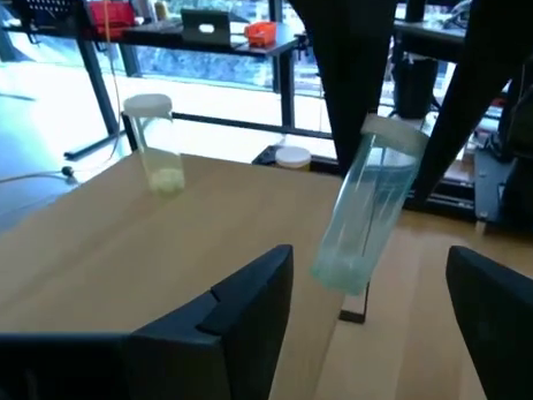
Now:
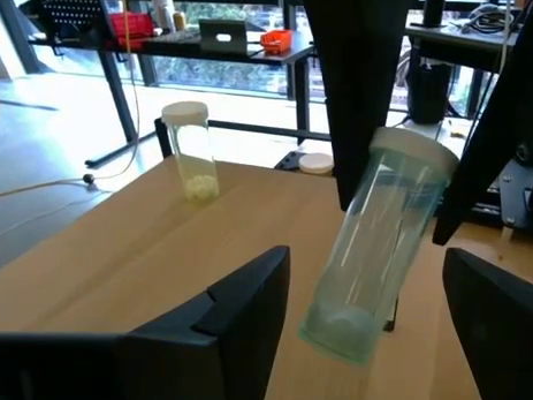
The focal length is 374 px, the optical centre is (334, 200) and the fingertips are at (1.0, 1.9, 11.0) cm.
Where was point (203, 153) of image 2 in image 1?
[169, 147]
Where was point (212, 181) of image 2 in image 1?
[178, 174]
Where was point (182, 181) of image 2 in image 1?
[146, 174]
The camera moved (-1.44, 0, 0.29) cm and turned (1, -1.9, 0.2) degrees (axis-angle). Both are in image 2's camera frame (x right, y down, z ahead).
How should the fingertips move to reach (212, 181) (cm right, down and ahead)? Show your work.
Same point in image 1: (178, 174)
Lens distortion: small
With the camera's turn undone = (178, 174) rotated by (-1, 1.9, -0.2) degrees = (192, 181)
Disparity in x = 192 − 212 = -20 px
Pixels from centre = 192 − 334 = -142 px
Depth = (focal length × move right − pixels from centre × move ahead) ÷ disparity = (374 × (-1.44) − (-142) × 0.29) ÷ (-20) = (-538.56 − (-41.18)) ÷ (-20) = -497.38 ÷ (-20) = 24.9 cm
Right of the camera = (x − centre x) × depth ÷ focal length = (212 − 334) × 24.9 ÷ 374 = -8.1 cm
Down from the camera = (y − centre y) × depth ÷ focal length = (181 − 200) × 24.9 ÷ 374 = -1.3 cm
From the fingertips = (right, down, depth) − fingertips = (-8.1, -1.3, 24.9) − (1.0, 1.9, 11.0) = (-9.1, -3.2, 13.9) cm
Is that point where the fingertips would close? no
